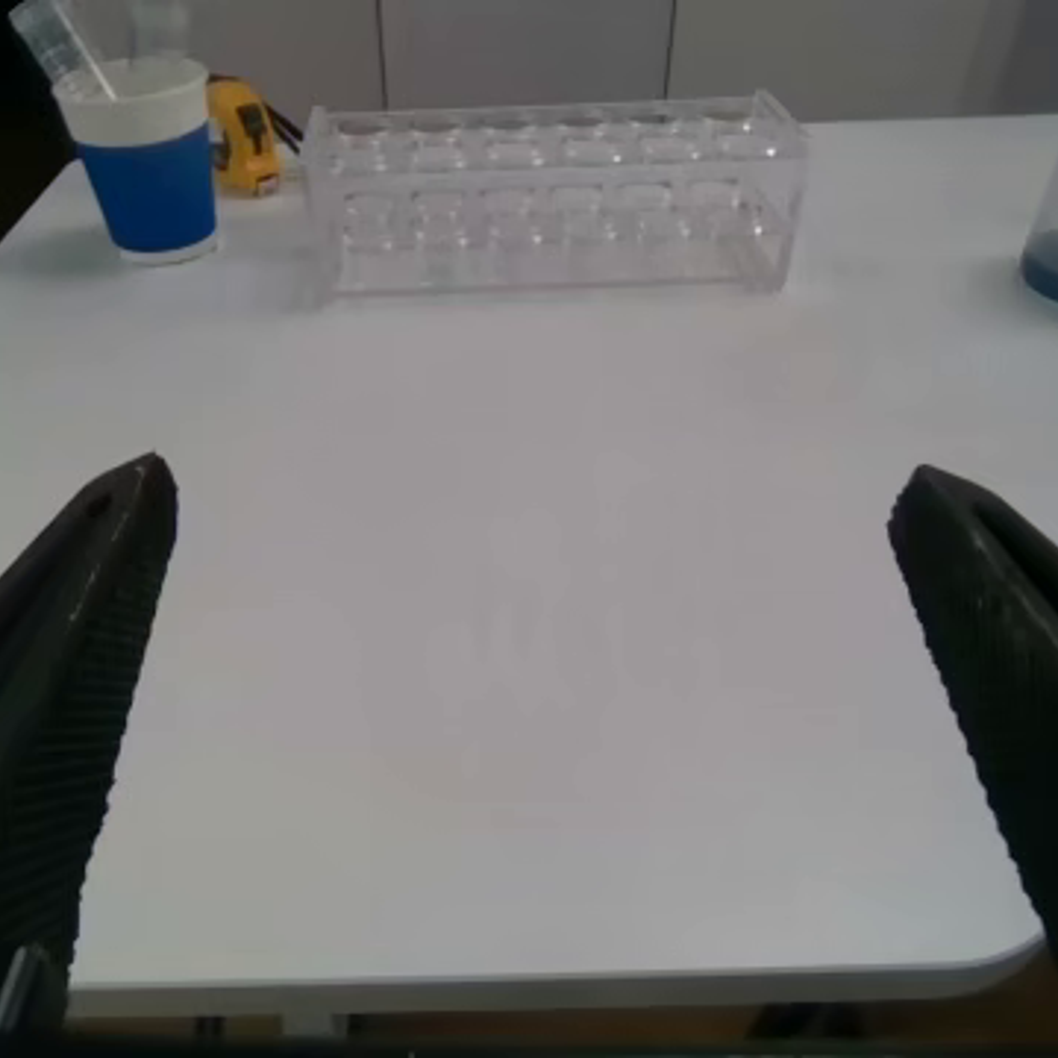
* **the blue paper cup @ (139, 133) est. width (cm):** 6.3
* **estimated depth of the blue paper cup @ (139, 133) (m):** 0.474
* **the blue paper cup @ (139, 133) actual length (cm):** 10.1
